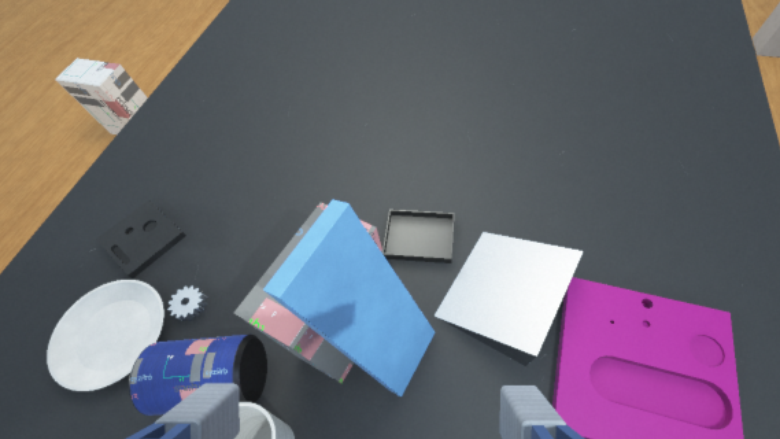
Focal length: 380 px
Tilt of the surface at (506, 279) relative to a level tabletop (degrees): 24 degrees
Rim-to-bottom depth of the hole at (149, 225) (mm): 5 millimetres
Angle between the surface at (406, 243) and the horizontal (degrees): 0 degrees
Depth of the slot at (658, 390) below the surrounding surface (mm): 10 millimetres
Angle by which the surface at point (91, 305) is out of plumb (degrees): 62 degrees
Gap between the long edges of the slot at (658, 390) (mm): 48 millimetres
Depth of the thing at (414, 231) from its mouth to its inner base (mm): 12 millimetres
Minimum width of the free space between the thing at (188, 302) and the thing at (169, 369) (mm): 41 millimetres
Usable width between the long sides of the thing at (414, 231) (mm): 66 millimetres
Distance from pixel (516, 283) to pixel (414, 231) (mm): 153 millimetres
